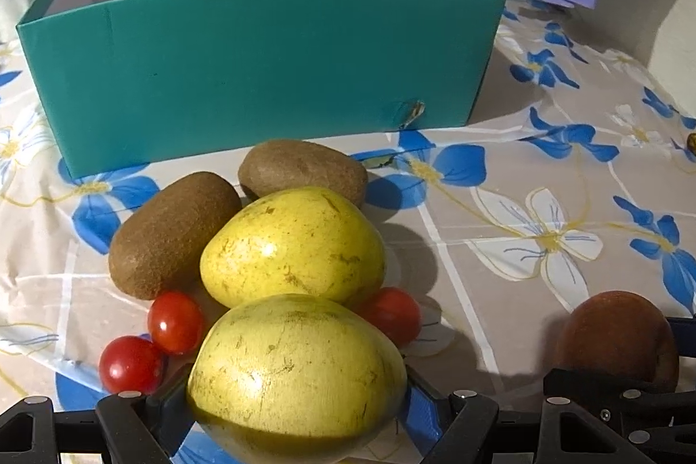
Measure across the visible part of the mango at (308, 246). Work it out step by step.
Real span ≈ 7.0 cm
Endpoints: (204, 247), (383, 246)
Span in the image = √((383 − 204)² + (247 − 246)²) = 179 px
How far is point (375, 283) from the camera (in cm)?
16.6
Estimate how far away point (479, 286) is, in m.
0.21
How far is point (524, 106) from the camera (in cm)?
32.1
